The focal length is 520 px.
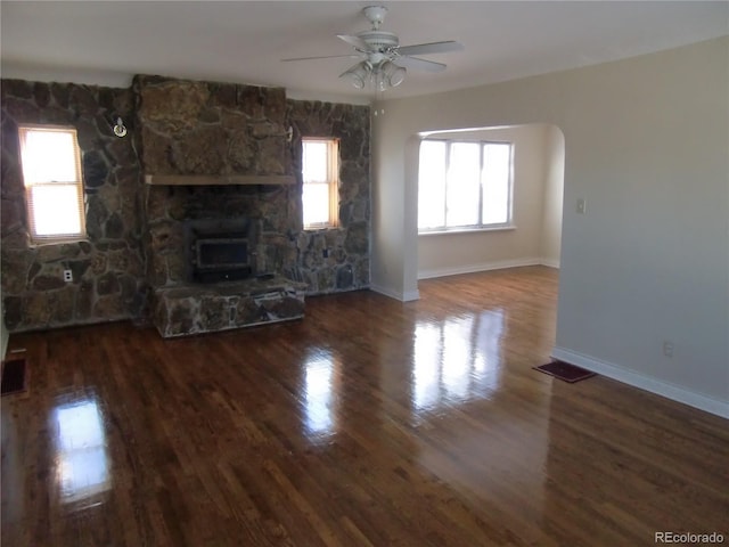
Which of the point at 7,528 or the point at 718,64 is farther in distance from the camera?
the point at 718,64

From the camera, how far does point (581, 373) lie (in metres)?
4.21

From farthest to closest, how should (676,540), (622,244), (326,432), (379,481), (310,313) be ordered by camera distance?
(310,313)
(622,244)
(326,432)
(379,481)
(676,540)

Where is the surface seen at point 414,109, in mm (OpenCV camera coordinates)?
(574, -1893, 6012)

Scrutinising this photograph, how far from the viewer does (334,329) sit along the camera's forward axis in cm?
536

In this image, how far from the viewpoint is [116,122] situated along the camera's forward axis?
526 centimetres

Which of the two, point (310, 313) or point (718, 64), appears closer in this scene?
point (718, 64)

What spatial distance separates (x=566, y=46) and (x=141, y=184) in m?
4.19

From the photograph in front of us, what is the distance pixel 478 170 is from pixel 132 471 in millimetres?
6815

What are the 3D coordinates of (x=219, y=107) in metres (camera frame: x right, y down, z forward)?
(-1.51, -1.72, 5.40)

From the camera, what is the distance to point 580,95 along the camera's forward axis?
13.5 feet

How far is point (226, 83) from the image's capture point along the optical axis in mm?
5402

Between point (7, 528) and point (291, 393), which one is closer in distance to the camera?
point (7, 528)

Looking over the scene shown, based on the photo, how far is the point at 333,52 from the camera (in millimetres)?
3939

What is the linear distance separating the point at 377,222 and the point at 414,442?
4.12m

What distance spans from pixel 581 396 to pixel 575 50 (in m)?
2.49

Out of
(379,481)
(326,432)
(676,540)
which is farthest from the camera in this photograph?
(326,432)

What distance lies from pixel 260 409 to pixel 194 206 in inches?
112

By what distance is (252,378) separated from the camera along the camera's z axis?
13.4ft

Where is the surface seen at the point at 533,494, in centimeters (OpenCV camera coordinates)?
(86, 111, 262)

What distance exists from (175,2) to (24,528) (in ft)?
8.94

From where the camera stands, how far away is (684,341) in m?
3.63

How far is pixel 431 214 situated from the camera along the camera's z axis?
7953mm
